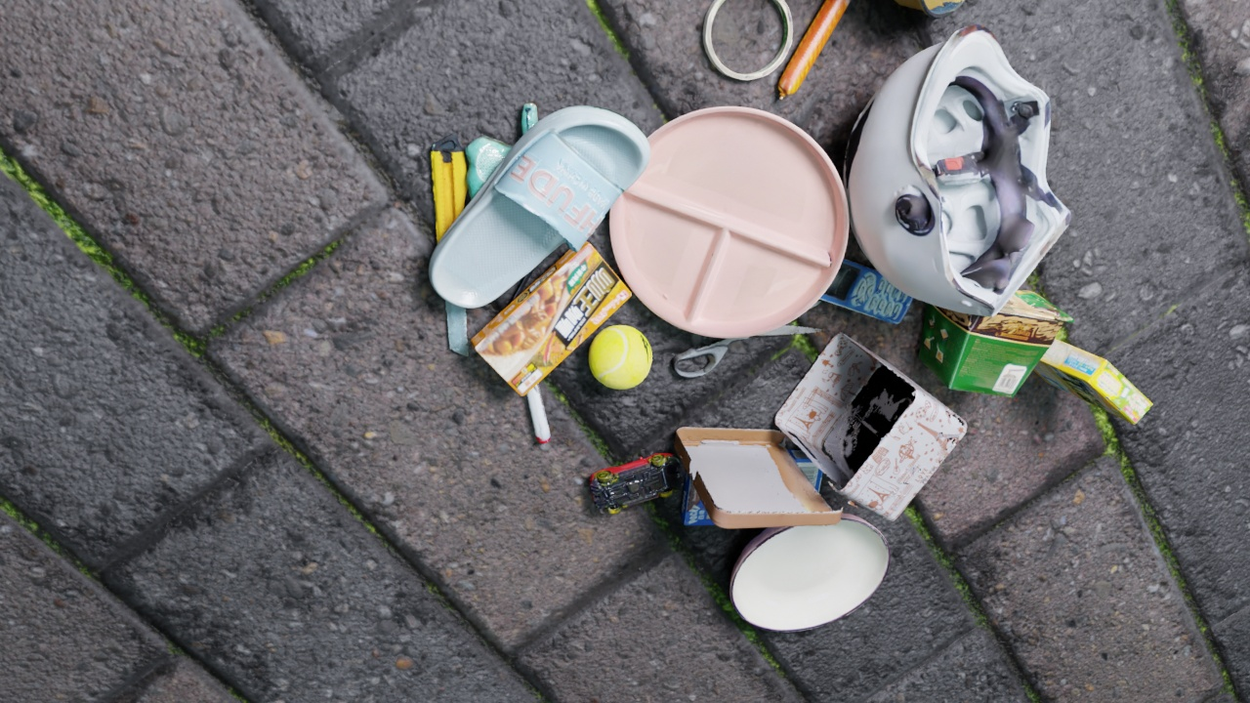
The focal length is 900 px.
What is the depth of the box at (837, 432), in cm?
92.9
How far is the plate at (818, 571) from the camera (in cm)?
104.9
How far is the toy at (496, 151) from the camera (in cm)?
84.2
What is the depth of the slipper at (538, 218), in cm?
82.1
